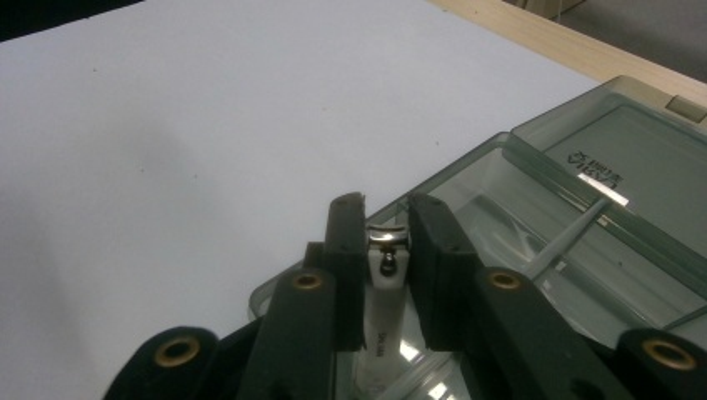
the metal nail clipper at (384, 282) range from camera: 90 mm
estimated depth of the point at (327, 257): 76 mm
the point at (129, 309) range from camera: 157 mm
